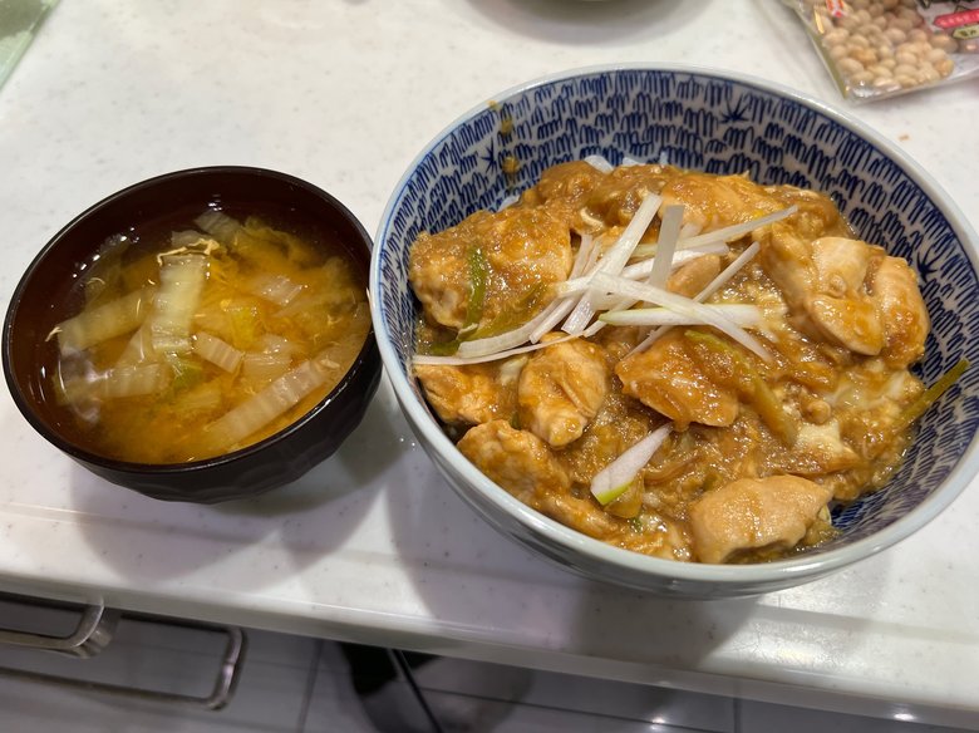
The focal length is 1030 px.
Next: overall length of the shredded white leek at (680, 306). In centimeters, please. -> 5.1
Roughly how long would you say the cooked chicken piece at (505, 257) is? In centimeters, please. -> 4.8
